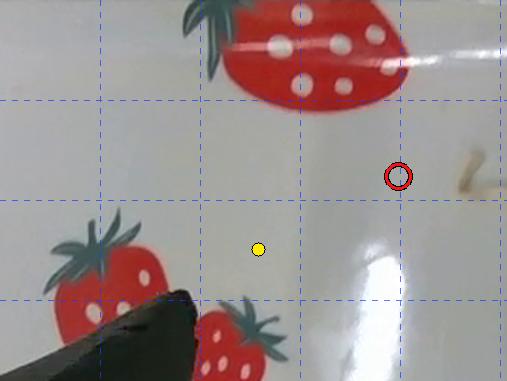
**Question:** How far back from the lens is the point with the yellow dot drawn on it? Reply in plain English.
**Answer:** About 0.273 m.

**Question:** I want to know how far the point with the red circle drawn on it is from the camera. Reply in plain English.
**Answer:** 0.253 m or so.

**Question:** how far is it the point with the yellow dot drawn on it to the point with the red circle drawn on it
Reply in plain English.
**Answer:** Straight line: 0.053 m.

